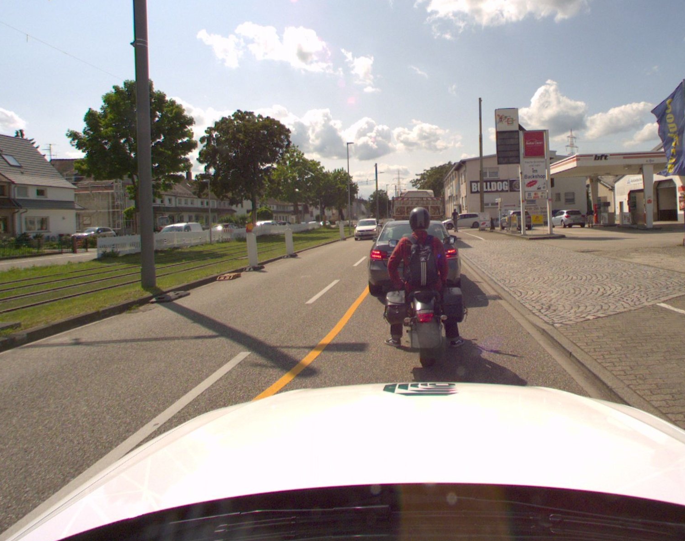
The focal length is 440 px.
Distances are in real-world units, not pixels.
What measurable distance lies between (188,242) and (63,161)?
115 ft

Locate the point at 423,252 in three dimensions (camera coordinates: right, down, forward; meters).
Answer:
(0.90, -0.19, 4.68)

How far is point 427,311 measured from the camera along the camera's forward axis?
4.40 meters

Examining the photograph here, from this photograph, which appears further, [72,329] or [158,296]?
[158,296]

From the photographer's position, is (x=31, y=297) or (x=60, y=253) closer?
(x=31, y=297)

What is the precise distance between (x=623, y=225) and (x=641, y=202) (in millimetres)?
2360

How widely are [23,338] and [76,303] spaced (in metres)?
2.91

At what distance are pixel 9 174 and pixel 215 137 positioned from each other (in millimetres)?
16601

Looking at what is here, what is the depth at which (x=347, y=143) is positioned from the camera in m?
41.2

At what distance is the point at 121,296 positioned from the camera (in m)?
10.7

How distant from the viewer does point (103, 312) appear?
8845 millimetres

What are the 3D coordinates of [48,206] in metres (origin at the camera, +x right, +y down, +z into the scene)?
(-25.68, -5.95, 43.84)

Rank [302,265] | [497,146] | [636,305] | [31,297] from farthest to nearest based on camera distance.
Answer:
1. [497,146]
2. [302,265]
3. [31,297]
4. [636,305]

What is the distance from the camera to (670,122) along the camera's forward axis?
1444 centimetres

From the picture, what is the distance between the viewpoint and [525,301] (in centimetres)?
729

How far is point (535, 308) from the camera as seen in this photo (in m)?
6.72

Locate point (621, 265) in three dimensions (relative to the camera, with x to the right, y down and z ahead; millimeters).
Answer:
(6938, -68, 10045)

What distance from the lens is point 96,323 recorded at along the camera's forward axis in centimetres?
832

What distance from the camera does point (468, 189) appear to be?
47.2m

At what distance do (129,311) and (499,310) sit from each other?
268 inches

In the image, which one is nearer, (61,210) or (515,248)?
(515,248)

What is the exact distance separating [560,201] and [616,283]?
175 ft

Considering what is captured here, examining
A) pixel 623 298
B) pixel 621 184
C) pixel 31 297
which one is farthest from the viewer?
pixel 621 184
